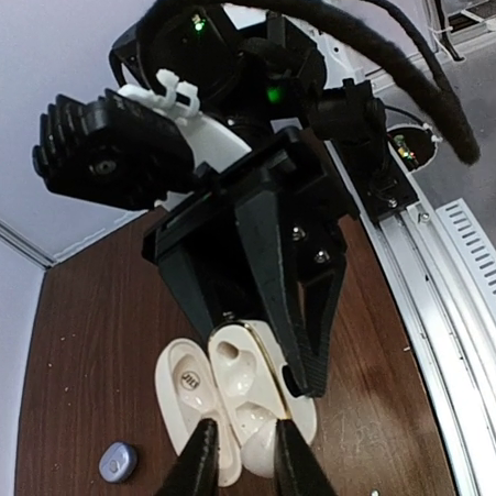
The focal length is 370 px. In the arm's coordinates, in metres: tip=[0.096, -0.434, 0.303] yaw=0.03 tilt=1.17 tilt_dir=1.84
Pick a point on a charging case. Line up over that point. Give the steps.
Charging case: at (237, 388)
Where the gripper would land: (271, 442)
Gap right in the picture ≈ -0.012 m
Gap up in the picture ≈ 0.019 m
Picture right, in the arm's axes = (cos(yaw), sin(yaw)) = (cos(0.03), sin(0.03)) = (1.000, 0.030)
Picture up, in the arm's axes = (-sin(yaw), cos(yaw)) = (-0.030, 1.000)
Move = gap right * picture right + gap up * picture up = -0.012 * (1.000, 0.030) + 0.019 * (-0.030, 1.000) = (-0.013, 0.019) m
New position = tip + move = (0.096, -0.434) + (-0.013, 0.019) = (0.083, -0.415) m
Distance to move = sqrt((-0.013)^2 + 0.019^2) = 0.023 m
Lined up before the move (within 0.02 m)? 0.023 >= 0.02, so no
